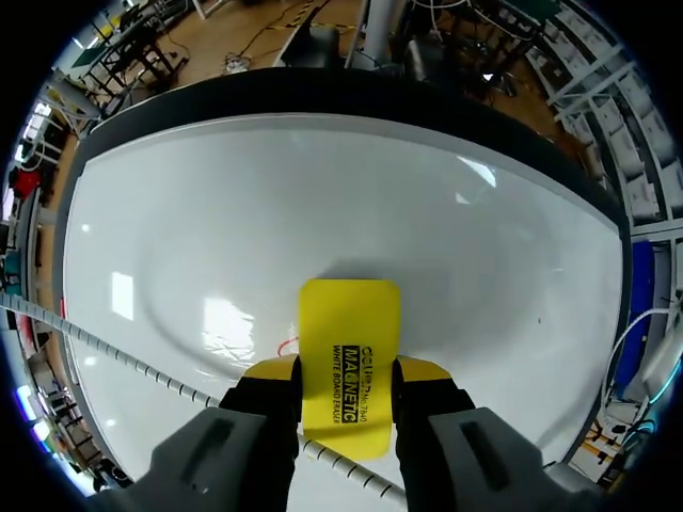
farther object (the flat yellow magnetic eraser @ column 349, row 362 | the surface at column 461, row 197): surface at column 461, row 197
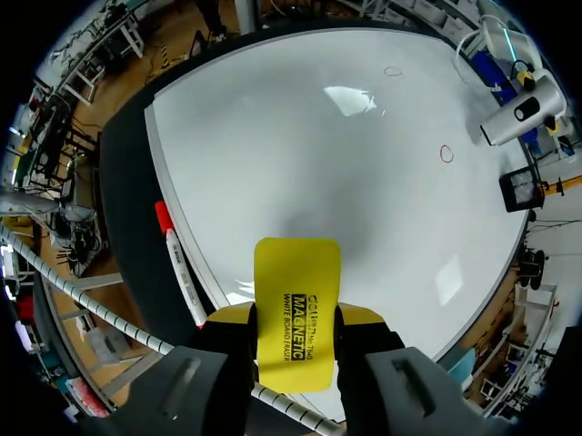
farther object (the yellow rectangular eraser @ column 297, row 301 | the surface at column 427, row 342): surface at column 427, row 342
